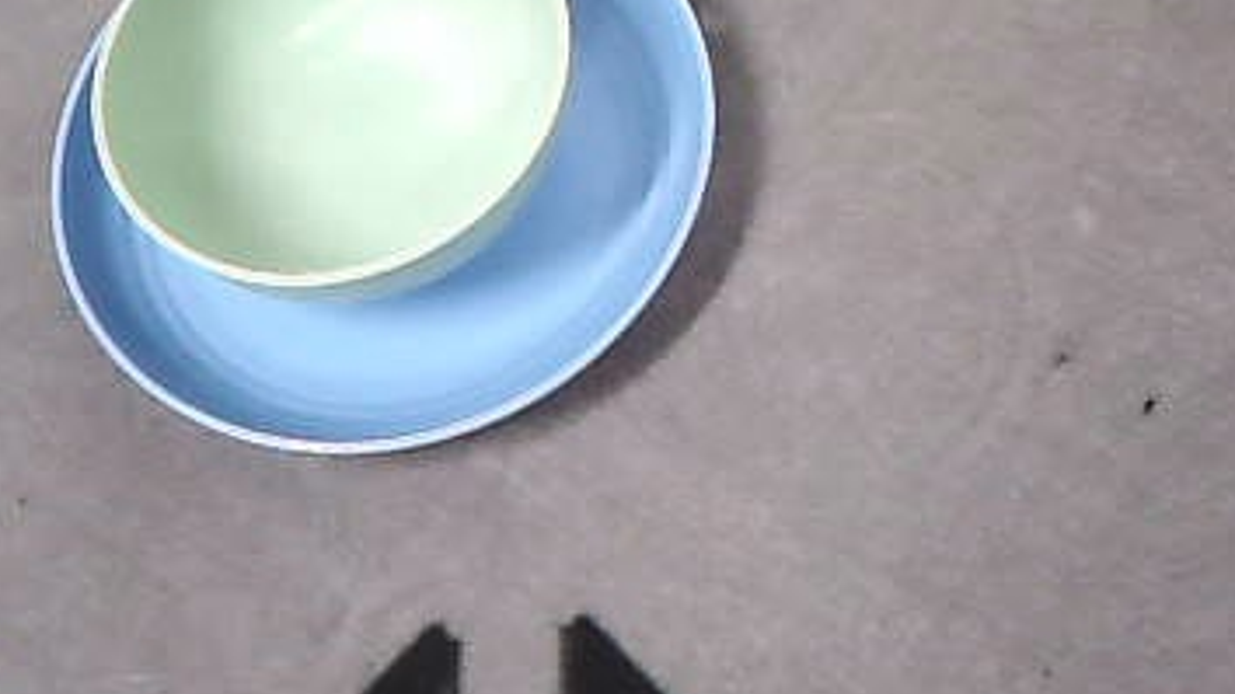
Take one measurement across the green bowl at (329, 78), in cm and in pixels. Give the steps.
Physical span ≈ 13.8 cm
Edges: (95, 78), (566, 78)
Span in pixels = 566 - 95 = 471 px
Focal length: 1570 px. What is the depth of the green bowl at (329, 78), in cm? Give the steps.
Depth = focal length * physical span / span in pixels = 1570 * 13.8 / 471 = 46.0 cm
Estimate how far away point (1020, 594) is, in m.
0.40
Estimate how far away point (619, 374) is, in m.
0.45
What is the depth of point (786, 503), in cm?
42.2
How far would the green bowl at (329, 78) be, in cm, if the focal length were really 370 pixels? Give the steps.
Depth = focal length * physical span / span in pixels = 370 * 13.8 / 471 = 10.8 cm
